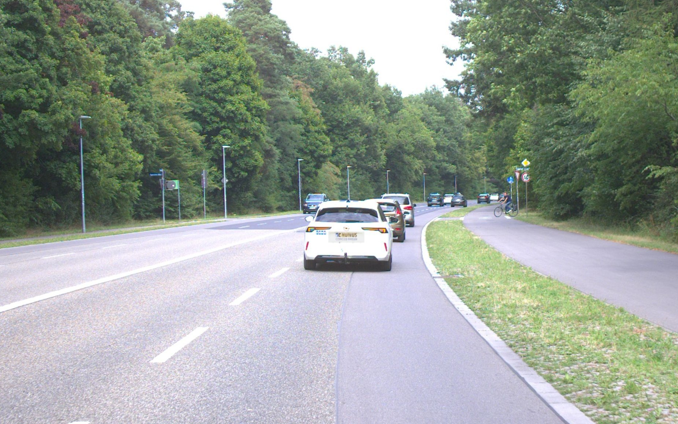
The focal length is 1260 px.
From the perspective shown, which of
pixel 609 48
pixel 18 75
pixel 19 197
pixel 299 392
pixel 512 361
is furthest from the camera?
pixel 19 197

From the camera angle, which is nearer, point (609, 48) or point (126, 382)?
point (126, 382)

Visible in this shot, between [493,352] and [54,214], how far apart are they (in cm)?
5058

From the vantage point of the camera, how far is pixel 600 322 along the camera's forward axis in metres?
14.7

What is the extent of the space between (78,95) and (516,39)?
18.5 m

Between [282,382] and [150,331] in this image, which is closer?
[282,382]

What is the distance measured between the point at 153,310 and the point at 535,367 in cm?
652

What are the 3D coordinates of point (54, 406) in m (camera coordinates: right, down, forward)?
(-2.01, 1.37, 8.91)

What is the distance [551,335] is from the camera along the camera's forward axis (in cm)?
1364

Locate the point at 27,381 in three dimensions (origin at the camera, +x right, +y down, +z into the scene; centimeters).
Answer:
(-249, 135, 1008)

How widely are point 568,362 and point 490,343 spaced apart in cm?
178

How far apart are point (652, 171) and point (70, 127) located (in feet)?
75.0

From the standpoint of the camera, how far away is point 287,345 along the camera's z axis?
41.7 ft

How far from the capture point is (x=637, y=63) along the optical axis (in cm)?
4057

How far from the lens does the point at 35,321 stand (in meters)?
15.0

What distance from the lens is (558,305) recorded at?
17100 mm

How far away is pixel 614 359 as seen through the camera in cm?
1147

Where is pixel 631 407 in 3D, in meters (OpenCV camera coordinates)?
(2.10, 1.39, 9.05)

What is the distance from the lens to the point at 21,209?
54.4m

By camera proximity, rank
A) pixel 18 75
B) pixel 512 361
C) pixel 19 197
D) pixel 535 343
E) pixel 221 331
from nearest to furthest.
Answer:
pixel 512 361 < pixel 535 343 < pixel 221 331 < pixel 18 75 < pixel 19 197

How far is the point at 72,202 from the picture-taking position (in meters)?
61.4

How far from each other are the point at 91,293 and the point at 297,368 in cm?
893

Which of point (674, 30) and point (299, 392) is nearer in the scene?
point (299, 392)
